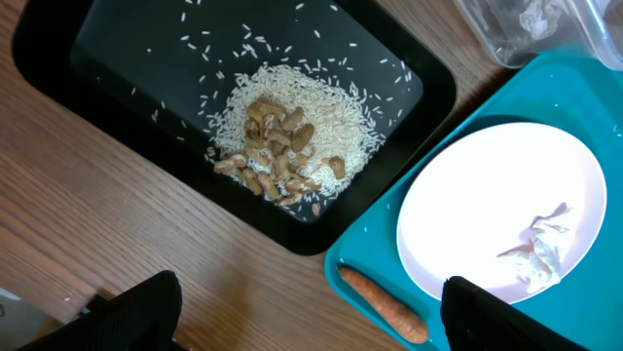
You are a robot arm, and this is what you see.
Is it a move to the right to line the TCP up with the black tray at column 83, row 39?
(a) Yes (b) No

(b) No

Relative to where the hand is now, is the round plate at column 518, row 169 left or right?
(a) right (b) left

(a) right

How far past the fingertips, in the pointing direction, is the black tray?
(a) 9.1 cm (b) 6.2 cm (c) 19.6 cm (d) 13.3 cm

(c) 19.6 cm

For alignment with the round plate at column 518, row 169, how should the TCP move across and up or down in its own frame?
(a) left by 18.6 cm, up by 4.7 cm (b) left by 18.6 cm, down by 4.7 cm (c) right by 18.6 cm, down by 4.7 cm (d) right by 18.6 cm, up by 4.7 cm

(c) right by 18.6 cm, down by 4.7 cm

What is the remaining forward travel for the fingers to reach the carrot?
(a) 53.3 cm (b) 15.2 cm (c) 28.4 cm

(b) 15.2 cm

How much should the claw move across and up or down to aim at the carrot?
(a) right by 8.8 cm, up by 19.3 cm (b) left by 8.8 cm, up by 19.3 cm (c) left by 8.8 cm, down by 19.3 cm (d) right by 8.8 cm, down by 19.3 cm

(d) right by 8.8 cm, down by 19.3 cm

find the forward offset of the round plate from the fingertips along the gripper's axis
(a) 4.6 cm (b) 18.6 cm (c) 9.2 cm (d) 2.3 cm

(b) 18.6 cm

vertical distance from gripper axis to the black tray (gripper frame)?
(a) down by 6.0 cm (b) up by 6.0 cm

(b) up by 6.0 cm

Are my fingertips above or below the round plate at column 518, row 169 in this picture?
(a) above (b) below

(b) below

